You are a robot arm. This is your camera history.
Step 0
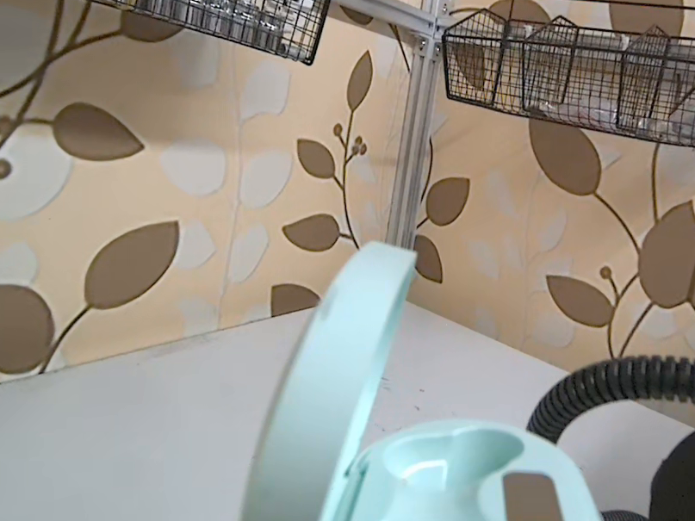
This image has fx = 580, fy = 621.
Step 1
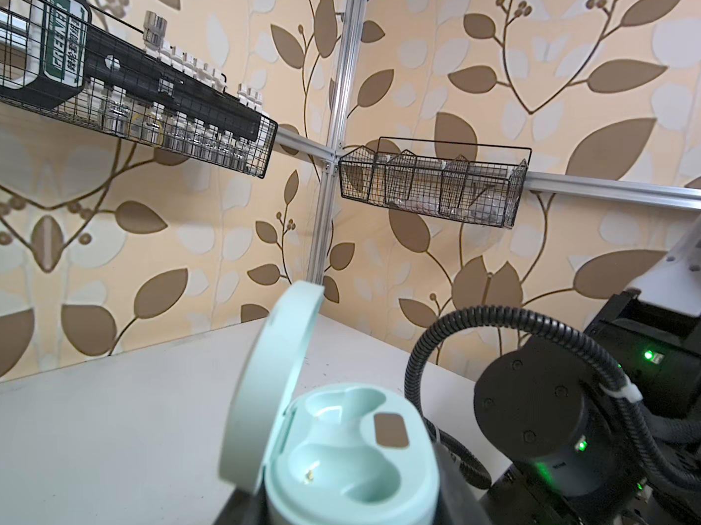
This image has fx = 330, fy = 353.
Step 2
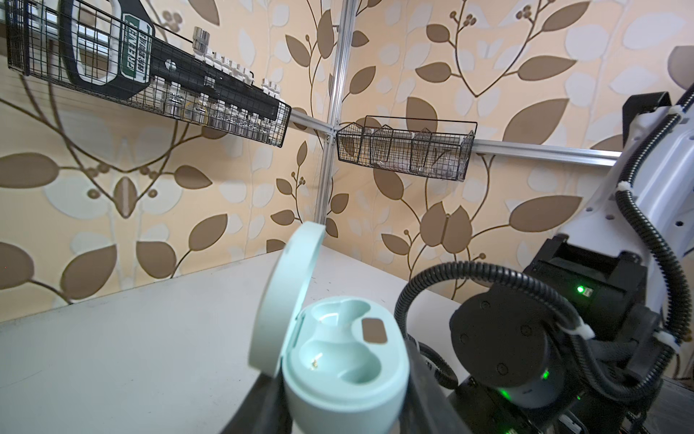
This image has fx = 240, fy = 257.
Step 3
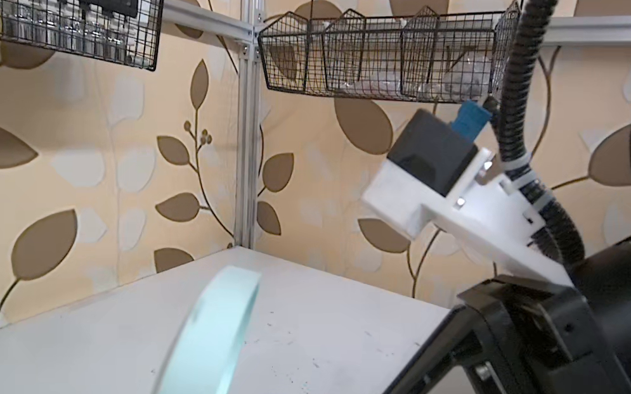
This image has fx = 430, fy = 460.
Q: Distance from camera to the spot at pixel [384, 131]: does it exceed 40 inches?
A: no
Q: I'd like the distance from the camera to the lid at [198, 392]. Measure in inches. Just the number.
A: 2.5
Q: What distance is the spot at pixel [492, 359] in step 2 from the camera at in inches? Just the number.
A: 6.2
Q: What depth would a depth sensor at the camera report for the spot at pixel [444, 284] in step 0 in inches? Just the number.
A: 37.6
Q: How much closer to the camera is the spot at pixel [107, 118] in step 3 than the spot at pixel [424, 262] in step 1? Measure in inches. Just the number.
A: 6.3
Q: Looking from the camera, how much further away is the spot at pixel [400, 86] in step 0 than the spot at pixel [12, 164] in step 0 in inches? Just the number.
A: 12.8
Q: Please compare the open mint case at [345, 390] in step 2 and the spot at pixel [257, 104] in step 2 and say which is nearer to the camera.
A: open mint case at [345, 390] in step 2
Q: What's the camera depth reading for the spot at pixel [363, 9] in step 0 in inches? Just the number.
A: 31.2
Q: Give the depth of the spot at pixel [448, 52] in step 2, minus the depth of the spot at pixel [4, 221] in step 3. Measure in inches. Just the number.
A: 6.6
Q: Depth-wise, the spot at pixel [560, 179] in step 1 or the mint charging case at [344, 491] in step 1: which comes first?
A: mint charging case at [344, 491] in step 1
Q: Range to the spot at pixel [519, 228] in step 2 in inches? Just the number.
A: 25.5
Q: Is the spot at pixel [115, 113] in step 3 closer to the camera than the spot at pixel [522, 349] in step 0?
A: yes
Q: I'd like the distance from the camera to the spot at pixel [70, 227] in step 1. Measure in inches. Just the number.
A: 19.5
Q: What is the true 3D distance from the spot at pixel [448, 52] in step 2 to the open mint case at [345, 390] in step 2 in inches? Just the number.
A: 34.2
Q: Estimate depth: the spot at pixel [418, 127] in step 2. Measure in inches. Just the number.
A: 30.1
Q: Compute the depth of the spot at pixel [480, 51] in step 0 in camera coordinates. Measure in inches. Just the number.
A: 32.8
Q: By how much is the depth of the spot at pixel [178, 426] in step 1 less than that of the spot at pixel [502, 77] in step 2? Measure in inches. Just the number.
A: 8.7
